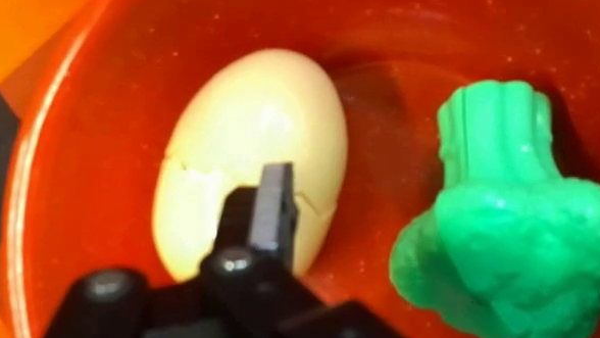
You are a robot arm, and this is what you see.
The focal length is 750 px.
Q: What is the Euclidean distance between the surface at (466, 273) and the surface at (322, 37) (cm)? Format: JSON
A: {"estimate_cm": 7.6}
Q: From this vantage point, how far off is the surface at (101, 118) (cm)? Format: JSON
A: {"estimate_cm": 18.1}
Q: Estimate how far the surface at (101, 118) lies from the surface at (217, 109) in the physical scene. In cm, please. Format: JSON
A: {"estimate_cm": 3.1}
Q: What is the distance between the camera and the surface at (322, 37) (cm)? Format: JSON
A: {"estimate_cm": 19.3}
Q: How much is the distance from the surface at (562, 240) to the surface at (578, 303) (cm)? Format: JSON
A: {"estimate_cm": 1.4}
